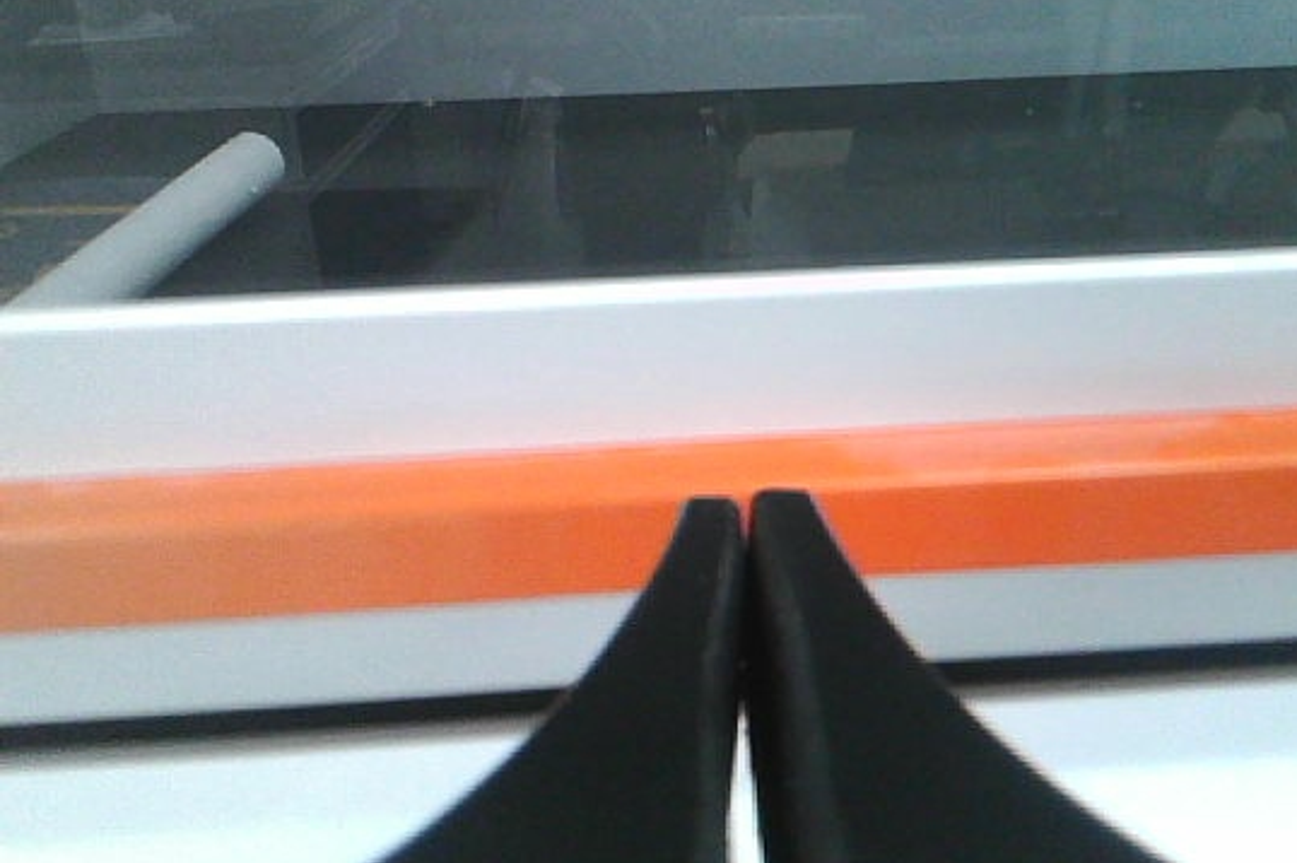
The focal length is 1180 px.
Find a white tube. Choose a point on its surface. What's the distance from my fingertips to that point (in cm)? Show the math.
Where the fingertips would meet: pixel (743, 570), depth ≈ 12.0 cm
White tube: pixel (141, 249), depth ≈ 57.7 cm
Forward = object depth - fingertip depth = 57.7 - 12.0 = 45.7 cm
Right of the fingertips ≈ -28.9 cm
Down from the fingertips ≈ -4.2 cm
Distance = √(forward² + right² + down²) = √(45.7² + (-28.9)² + (-4.2)²) = 54.2 cm
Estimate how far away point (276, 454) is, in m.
0.254
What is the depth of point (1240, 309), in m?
0.256
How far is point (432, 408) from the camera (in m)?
0.252
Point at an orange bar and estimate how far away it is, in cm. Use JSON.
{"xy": [266, 543], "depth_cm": 23.7}
